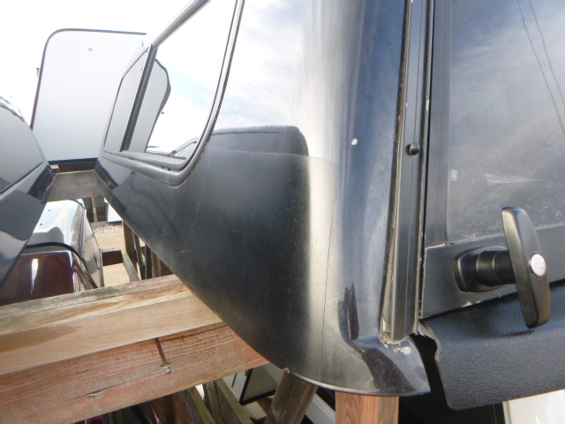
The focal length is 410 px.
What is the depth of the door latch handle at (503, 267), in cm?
38.7
